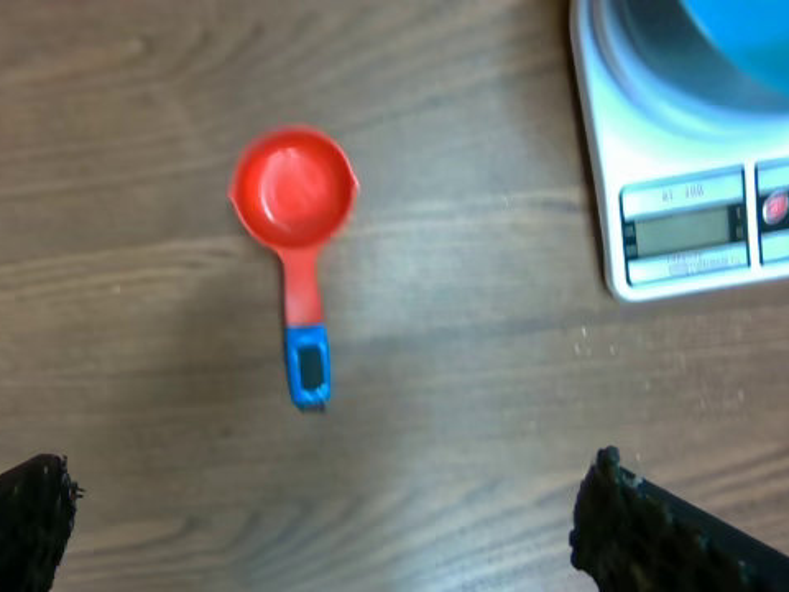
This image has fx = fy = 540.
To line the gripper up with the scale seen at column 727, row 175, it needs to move 8.3 inches right.
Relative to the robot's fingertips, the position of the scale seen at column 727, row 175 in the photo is higher.
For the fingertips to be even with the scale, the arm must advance 8.3 inches.
